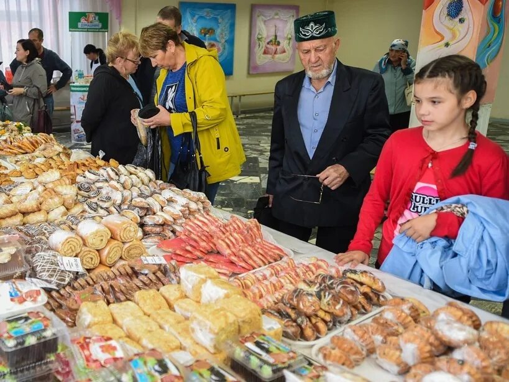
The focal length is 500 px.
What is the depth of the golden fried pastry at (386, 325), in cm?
159.7
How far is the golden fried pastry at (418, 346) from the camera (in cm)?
140.9
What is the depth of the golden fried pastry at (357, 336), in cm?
156.0
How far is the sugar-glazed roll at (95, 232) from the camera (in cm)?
216.2
